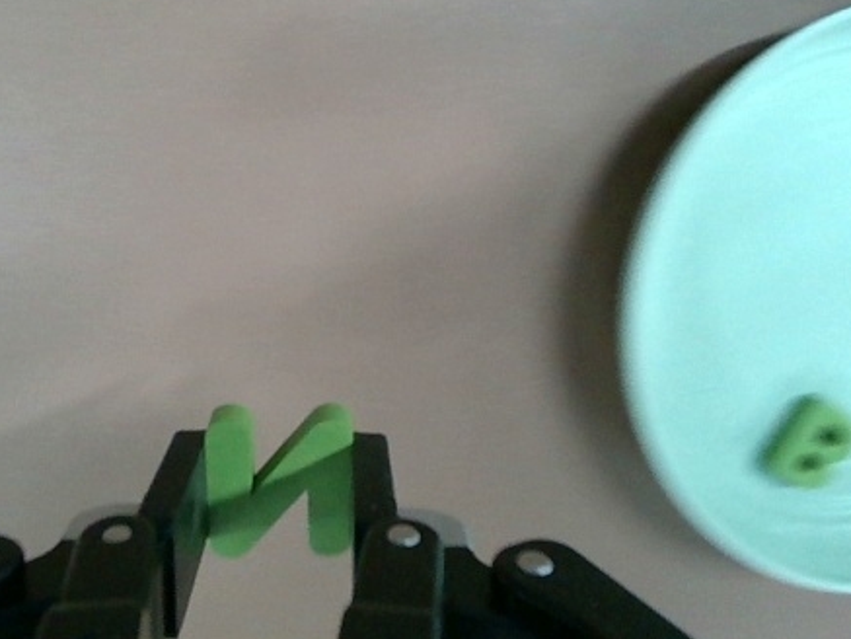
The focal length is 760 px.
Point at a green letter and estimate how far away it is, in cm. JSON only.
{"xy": [807, 441], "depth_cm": 25.9}
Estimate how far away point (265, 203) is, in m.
0.24
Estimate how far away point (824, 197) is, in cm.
25.2
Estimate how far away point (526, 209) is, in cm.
24.7
